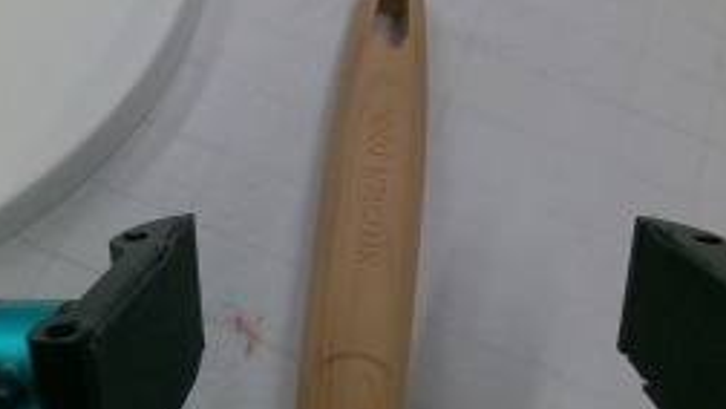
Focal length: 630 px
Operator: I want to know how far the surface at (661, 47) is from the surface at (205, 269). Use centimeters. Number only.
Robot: 14.6
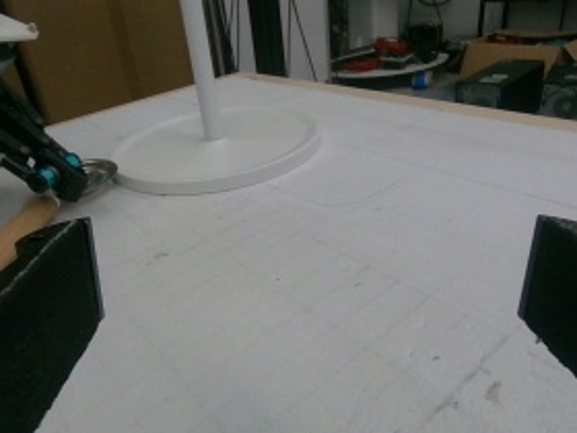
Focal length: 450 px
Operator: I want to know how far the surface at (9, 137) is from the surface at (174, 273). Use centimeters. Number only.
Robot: 17.0
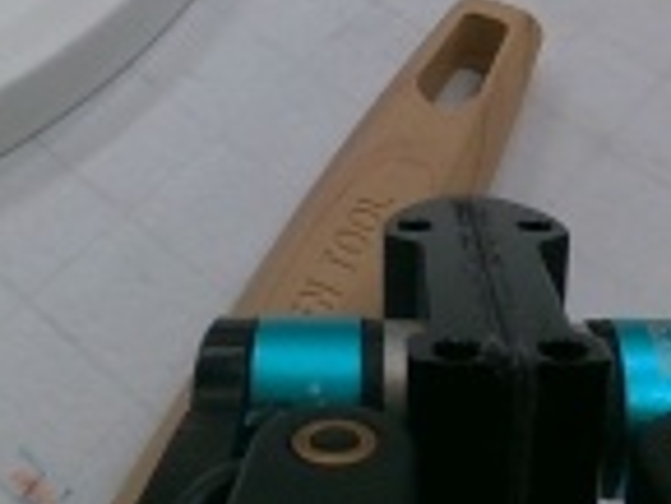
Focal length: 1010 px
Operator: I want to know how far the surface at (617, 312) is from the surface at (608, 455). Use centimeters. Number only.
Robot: 7.2
